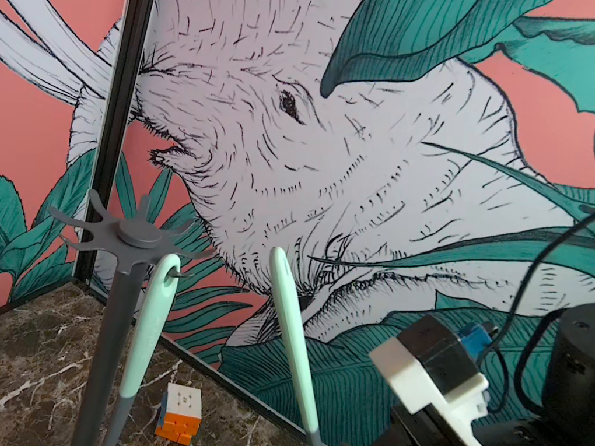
(1) camera to the grey utensil rack at (137,232) distance pls
(Unit: mm)
Solution: 219 mm
(2) Along the viewing direction, how far away is the surface at (395,193), in mm?
Solution: 656 mm
(3) What is the distance between the puzzle cube at (179,413) and the grey utensil rack at (137,232), measured point to point, in mm?
Solution: 424 mm
(4) What is the depth value of the puzzle cube at (179,413), in mm?
Solution: 545 mm
(5) Which one is deeper in the image, the surface at (166,110) or the surface at (479,405)?
Solution: The surface at (166,110)
(6) Is the surface at (150,316) out past 100 mm from the camera?
Solution: Yes
(7) Distance of the surface at (396,164) from the lens, in mm?
Solution: 647 mm
